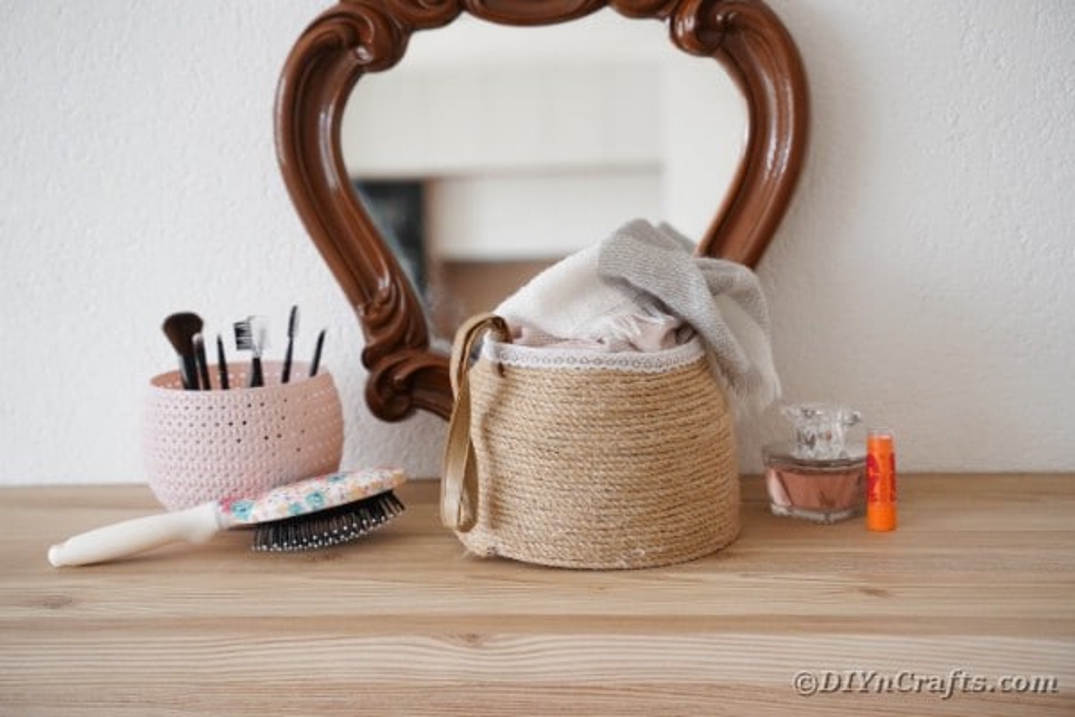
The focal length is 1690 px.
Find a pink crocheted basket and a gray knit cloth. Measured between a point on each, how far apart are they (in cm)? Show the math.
Pink crocheted basket: pixel (239, 436), depth ≈ 119.4 cm
Gray knit cloth: pixel (658, 291), depth ≈ 112.5 cm
Difference across the image ≈ 30.8 cm
Depth difference = 119.4 − 112.5 = 6.9 cm
Distance = √(difference across the image² + depth difference²) = √(30.8² + 6.9²) = 31.6 cm
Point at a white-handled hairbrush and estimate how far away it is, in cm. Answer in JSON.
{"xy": [267, 511], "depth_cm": 115.4}
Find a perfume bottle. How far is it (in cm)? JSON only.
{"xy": [817, 465], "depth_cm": 119.6}
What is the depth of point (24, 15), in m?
1.343
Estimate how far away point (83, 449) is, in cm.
139.4
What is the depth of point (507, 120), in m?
1.295
